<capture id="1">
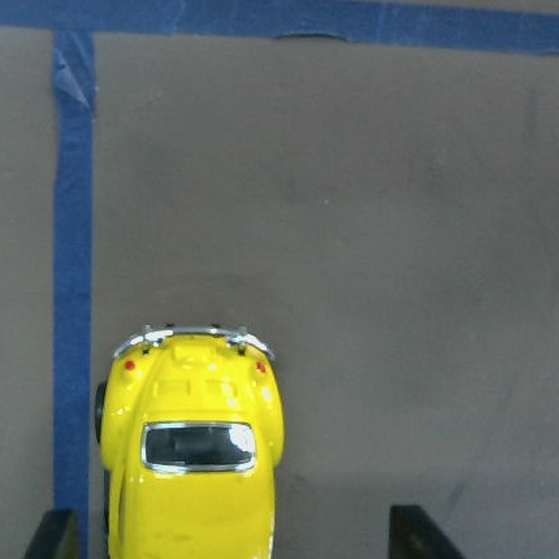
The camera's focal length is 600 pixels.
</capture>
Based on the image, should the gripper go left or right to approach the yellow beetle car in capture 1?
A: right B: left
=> B
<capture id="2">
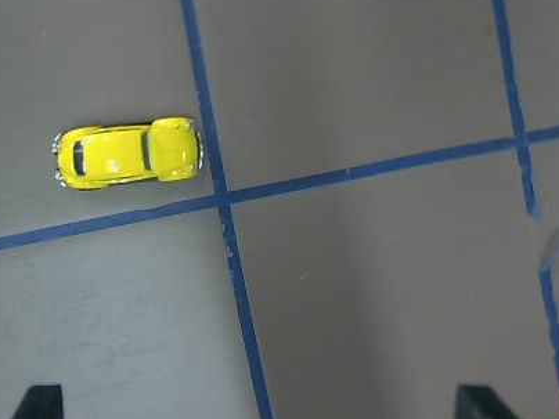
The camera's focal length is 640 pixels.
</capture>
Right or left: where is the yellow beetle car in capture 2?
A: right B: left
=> B
